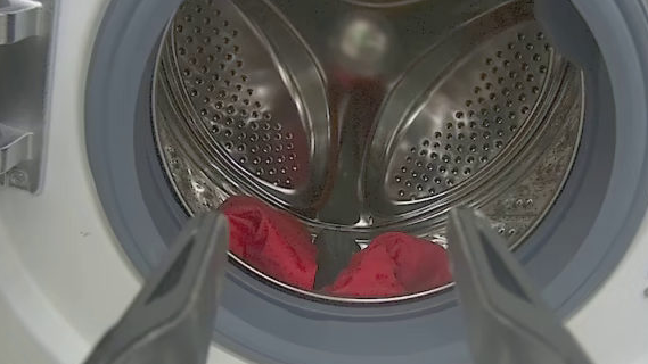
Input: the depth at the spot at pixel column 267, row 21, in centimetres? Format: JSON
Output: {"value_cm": 68.9}
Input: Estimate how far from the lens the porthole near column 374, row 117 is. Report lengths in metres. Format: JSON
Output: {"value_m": 0.742}
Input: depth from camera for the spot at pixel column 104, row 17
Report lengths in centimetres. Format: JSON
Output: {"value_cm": 31.9}
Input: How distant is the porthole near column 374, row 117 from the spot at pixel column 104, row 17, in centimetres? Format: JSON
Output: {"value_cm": 46.3}
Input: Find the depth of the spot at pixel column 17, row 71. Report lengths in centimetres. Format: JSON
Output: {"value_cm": 32.6}
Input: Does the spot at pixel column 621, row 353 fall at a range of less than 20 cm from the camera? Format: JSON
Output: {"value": false}
